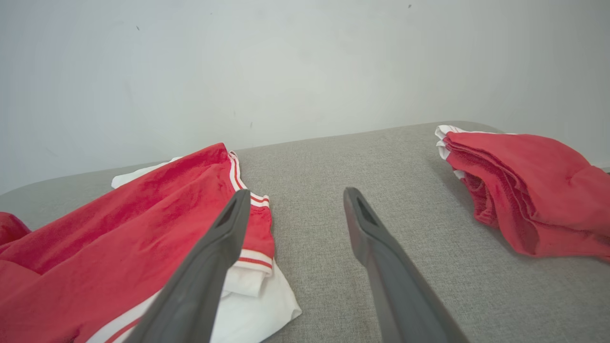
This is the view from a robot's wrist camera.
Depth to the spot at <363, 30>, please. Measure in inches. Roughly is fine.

19 inches.

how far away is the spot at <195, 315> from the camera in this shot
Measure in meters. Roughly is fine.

0.06 meters.

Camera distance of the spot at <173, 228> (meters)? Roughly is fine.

0.22 meters.

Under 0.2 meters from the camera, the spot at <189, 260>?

Yes.

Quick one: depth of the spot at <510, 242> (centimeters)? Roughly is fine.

18 centimeters.

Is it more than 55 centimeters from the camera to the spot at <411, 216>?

No.

